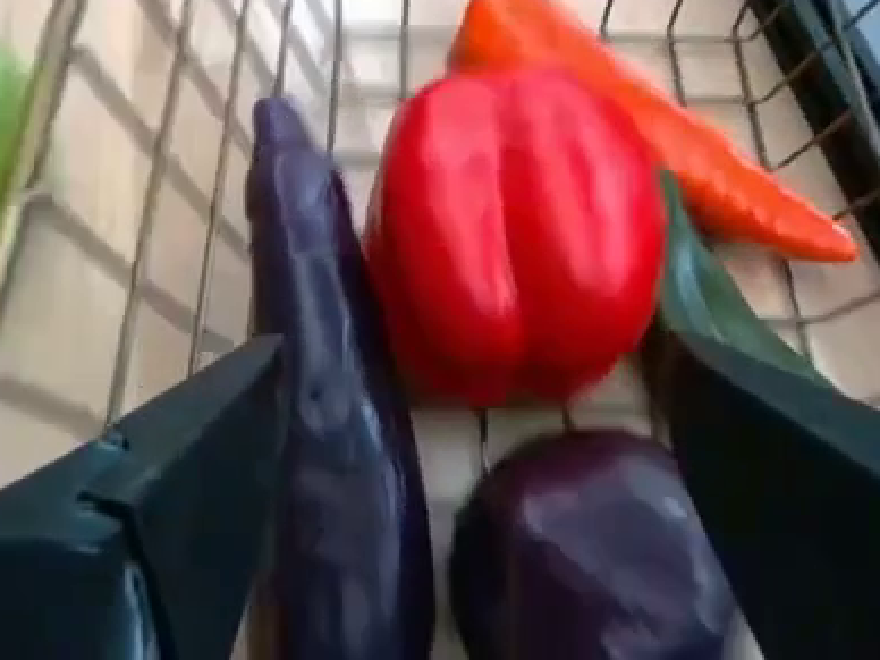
What's the offset between my fingertips and the purple eggplant near (348, 595), per axis of my own frame, in centimetres? Count right and down and forward as positive. Answer: -2.1, +6.8, +2.5
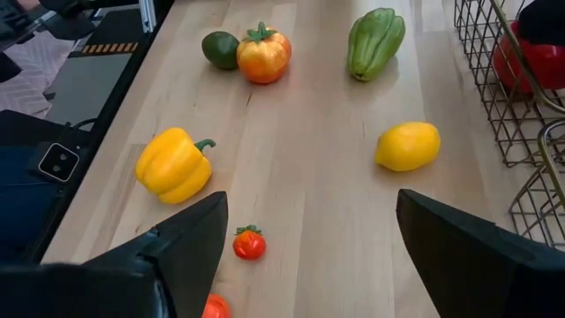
What's the offset between my fingertips and the red pepper near (544, 56), per axis of my own frame, in centimetres? Count right and down and forward as positive. Answer: +26.4, -5.2, +22.2
